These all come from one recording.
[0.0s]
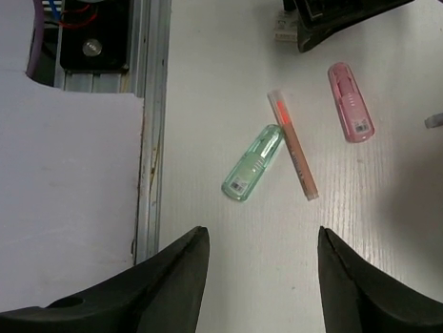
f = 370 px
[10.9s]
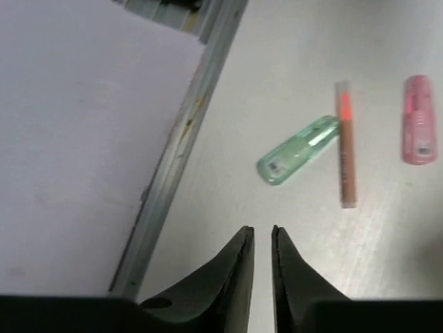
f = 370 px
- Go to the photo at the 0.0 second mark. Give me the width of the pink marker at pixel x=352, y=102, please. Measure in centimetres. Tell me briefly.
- 2.7 centimeters or so.
